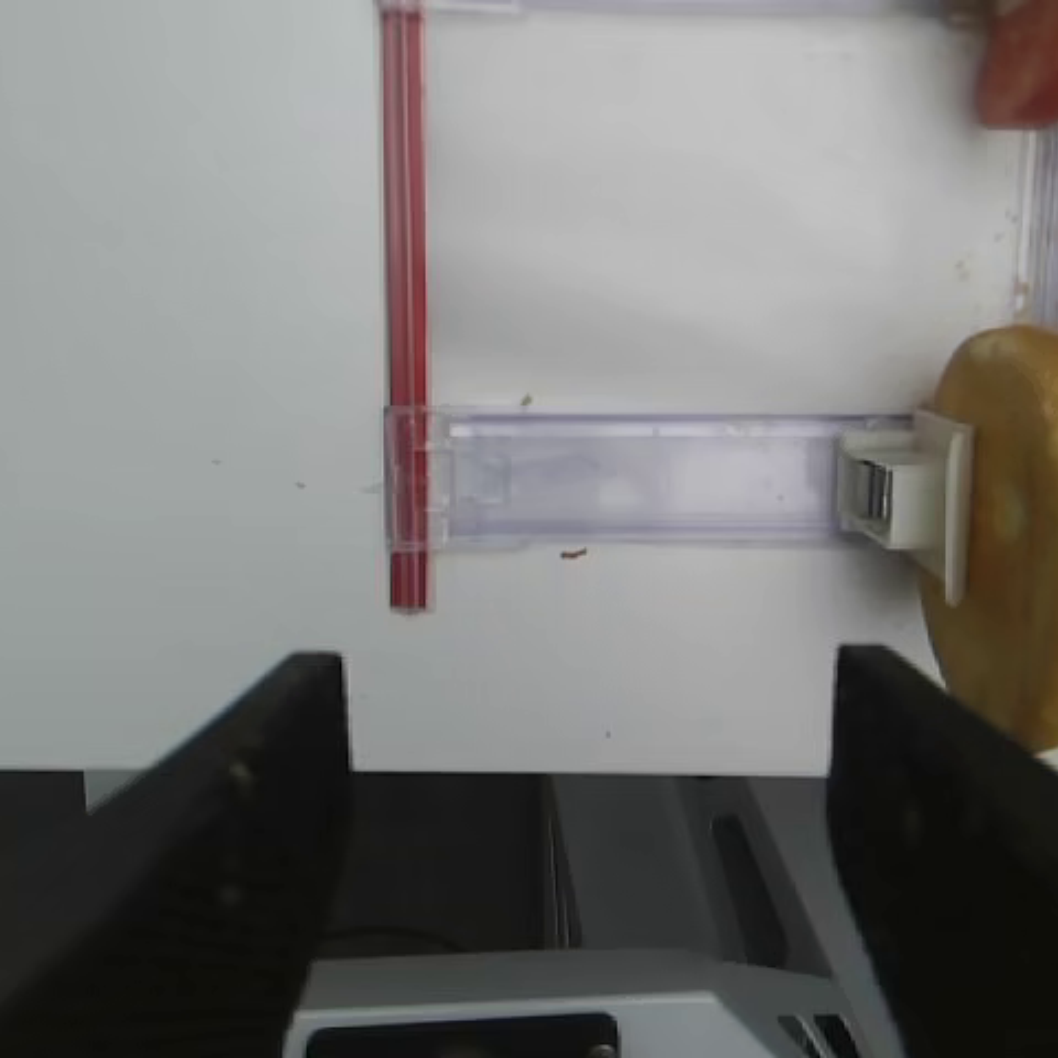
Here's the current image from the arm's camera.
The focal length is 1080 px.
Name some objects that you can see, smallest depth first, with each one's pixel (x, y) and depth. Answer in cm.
1. white plastic clip: [902, 490]; 24.8 cm
2. red plastic object: [402, 31]; 27.1 cm
3. clear plastic strip: [499, 479]; 29.0 cm

